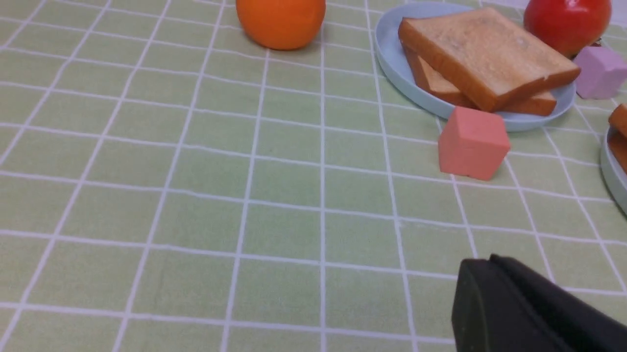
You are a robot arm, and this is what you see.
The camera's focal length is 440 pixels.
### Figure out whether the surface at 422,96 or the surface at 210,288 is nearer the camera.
the surface at 210,288

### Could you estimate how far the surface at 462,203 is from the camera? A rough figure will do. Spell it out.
thirty centimetres

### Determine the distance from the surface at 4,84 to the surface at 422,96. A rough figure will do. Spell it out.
thirty centimetres

